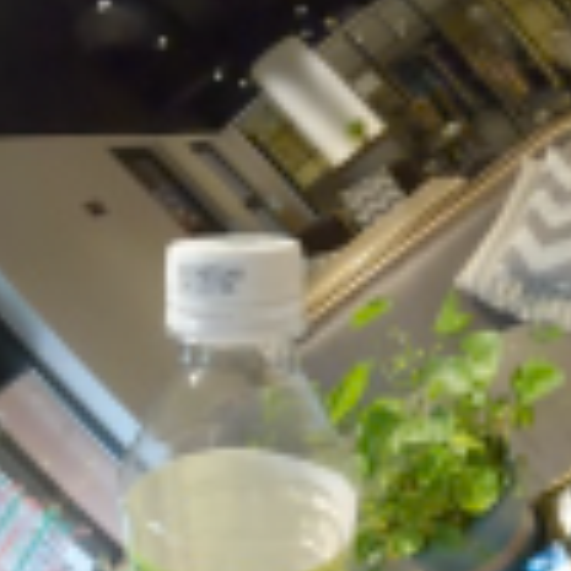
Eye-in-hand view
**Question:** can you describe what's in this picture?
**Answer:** a blurry, tilted indoor view shows a clear bottle of pale yellowish liquid with a white cap in front of a leafy green plant, with a zigzag-patterned cloth and a white cylinder behind.

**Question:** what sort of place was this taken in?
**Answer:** indoors, in a furnished room

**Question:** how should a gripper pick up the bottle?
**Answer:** grip it gently around the sides and keep it upright, without squeezing hard enough to crush it.

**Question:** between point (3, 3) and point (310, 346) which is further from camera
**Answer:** point (3, 3)

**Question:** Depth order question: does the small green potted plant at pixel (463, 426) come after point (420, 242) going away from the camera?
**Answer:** no

